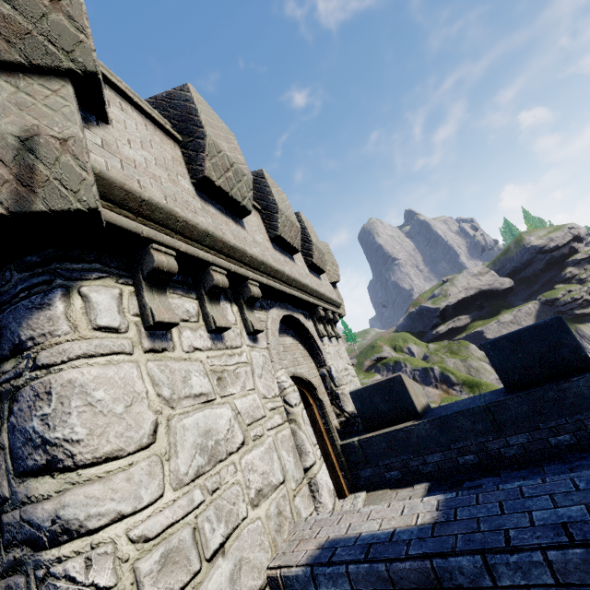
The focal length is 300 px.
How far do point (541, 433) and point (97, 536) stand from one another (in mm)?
6314

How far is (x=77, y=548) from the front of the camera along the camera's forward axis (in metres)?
1.96

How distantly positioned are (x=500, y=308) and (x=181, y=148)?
83.5m

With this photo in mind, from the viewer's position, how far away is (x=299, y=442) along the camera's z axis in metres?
4.61

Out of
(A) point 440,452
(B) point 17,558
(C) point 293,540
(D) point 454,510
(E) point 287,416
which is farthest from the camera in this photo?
(A) point 440,452

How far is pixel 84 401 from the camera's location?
228 centimetres

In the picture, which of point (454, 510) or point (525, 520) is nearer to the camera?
point (525, 520)

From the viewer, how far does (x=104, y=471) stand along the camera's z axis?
2.17 m

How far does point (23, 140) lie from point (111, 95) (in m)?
1.67

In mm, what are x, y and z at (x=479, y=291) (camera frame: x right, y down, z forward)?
(43429, -758, 69312)

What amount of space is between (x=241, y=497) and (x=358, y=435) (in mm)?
4438

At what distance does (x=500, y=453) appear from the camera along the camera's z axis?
5.26 m

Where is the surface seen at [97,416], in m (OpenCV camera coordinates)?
(-1.53, 0.94, 2.29)

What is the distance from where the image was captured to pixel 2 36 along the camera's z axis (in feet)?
7.89

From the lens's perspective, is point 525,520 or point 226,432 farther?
point 226,432

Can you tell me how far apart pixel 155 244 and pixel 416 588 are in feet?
12.4

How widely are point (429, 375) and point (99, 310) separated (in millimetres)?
53836

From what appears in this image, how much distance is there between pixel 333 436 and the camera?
683 centimetres

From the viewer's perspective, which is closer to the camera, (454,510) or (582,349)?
(454,510)

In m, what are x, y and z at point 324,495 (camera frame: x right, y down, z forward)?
(0.44, 2.95, 4.34)

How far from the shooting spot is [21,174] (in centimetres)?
224

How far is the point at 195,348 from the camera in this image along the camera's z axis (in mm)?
3561

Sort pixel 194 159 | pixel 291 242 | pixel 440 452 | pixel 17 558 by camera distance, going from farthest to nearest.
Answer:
pixel 291 242, pixel 440 452, pixel 194 159, pixel 17 558
